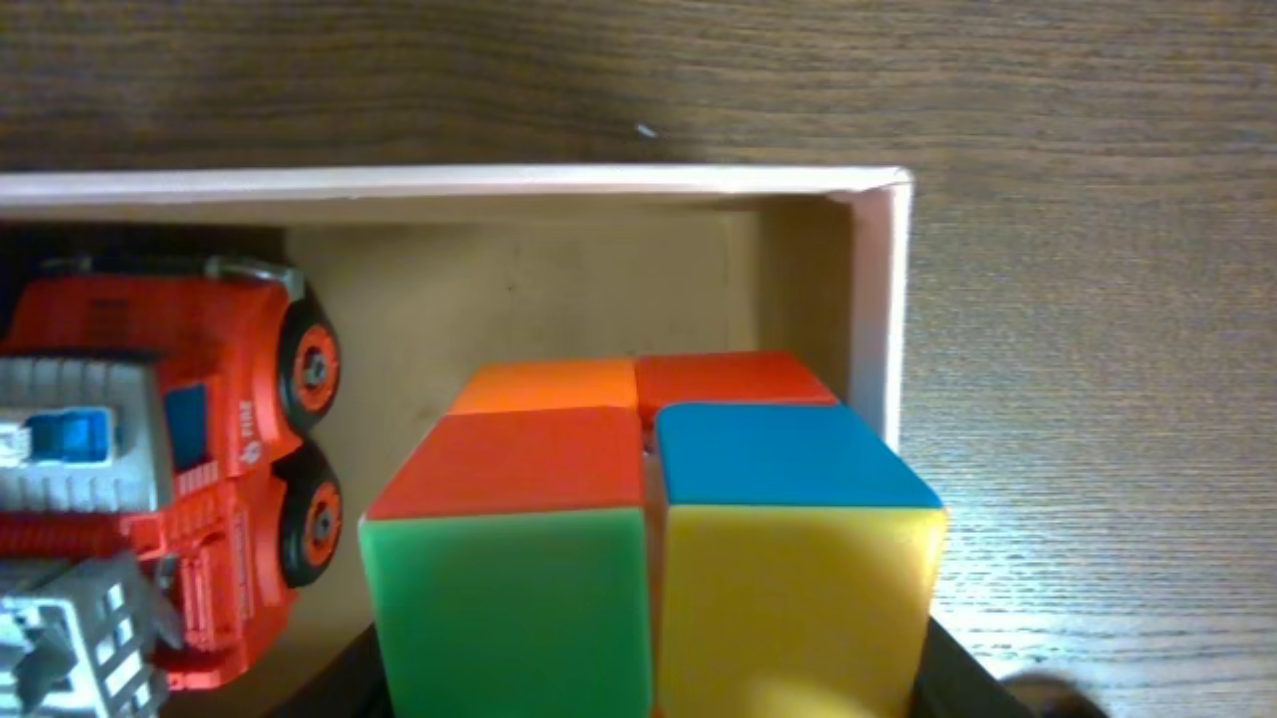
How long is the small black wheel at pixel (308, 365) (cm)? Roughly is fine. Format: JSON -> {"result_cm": 4}
